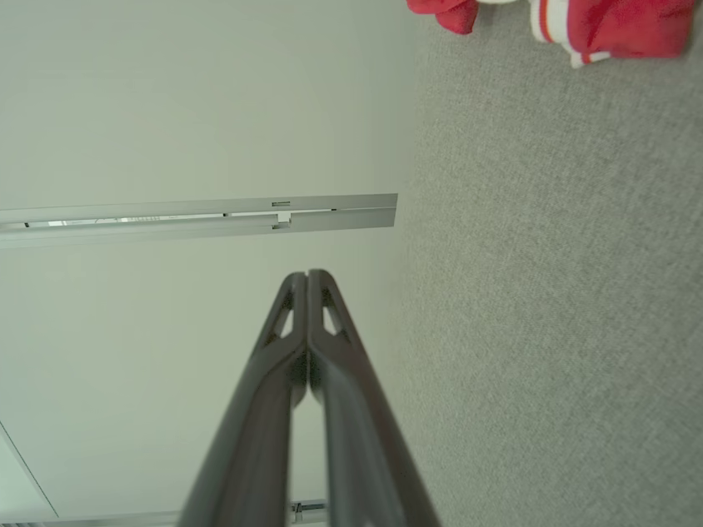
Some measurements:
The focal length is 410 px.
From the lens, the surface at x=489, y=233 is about 9.9 inches away.
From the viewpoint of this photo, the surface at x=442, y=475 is 13.4 inches away.
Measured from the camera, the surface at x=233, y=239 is 32.1 inches away.
